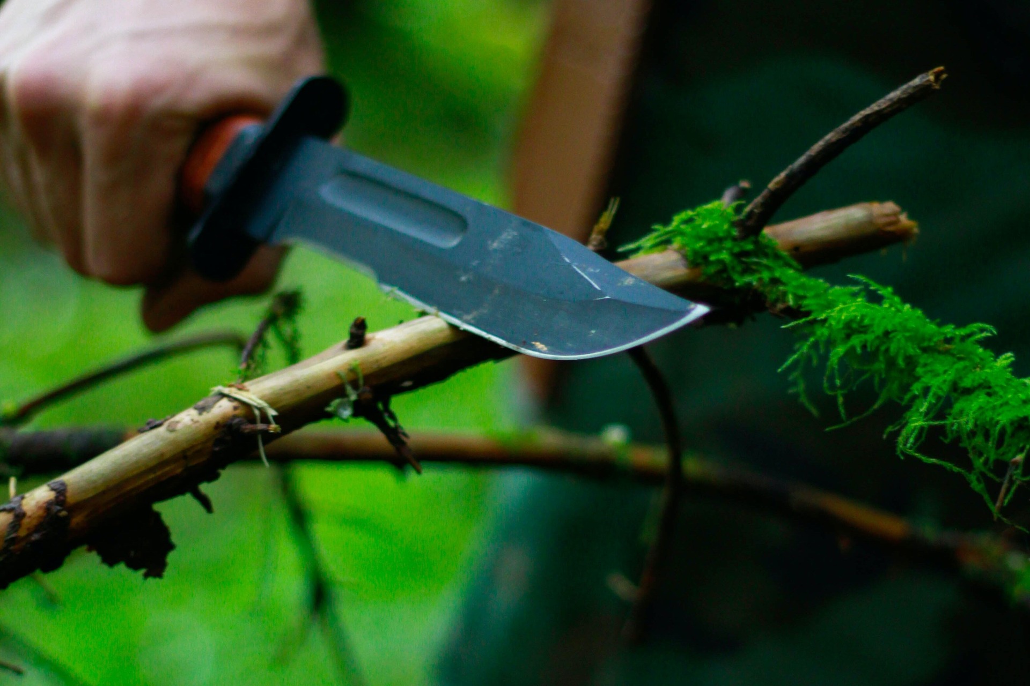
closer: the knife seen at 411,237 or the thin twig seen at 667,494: the knife
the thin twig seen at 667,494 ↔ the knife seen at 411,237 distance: 16.3 centimetres
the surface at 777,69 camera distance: 51.7 centimetres
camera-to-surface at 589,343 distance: 28.3 centimetres
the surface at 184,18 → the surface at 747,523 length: 42.0 centimetres
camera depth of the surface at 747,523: 53.4 centimetres
